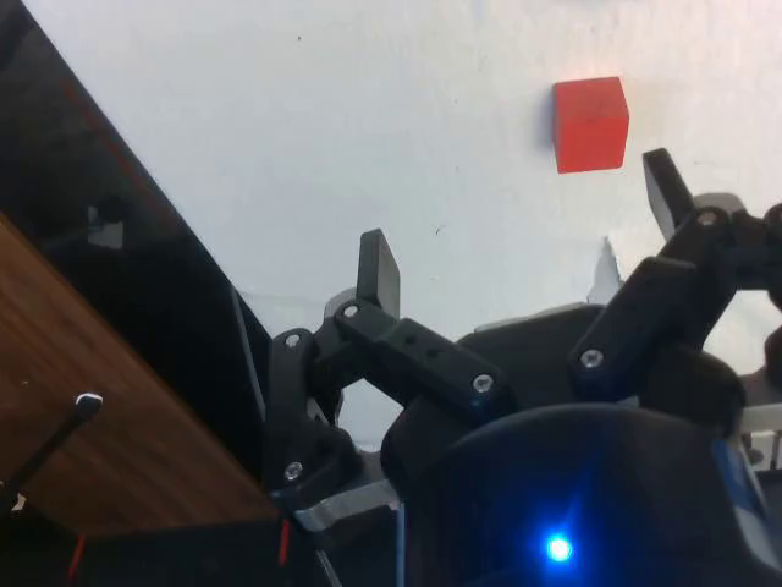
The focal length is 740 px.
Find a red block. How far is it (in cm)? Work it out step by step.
Position in the image: (590, 107)
Edge pixels: (587, 79), (595, 169)
Span in the image = sqrt((595 - 587)**2 + (169 - 79)**2) = 90 px
True span ~ 6.8 cm
Depth = focal length * true span / span in the image = 740 * 6.8 / 90 = 55.9 cm
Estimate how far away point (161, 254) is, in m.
1.42
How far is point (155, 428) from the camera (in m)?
1.03
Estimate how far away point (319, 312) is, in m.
0.79
